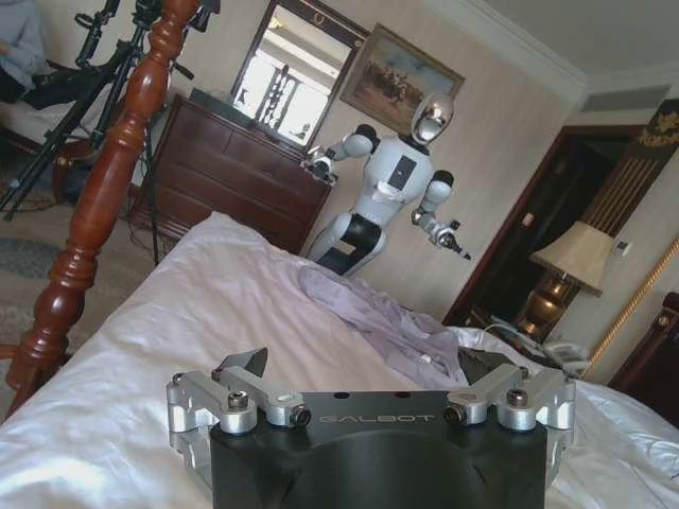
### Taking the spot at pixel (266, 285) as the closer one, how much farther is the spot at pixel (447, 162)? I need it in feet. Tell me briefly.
Around 7.8 feet deeper.

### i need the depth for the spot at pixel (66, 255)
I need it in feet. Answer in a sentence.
The depth is 3.3 feet.

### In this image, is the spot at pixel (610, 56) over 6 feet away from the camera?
Yep.

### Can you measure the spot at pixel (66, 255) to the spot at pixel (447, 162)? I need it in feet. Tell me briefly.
Best guess: 10.0 feet.

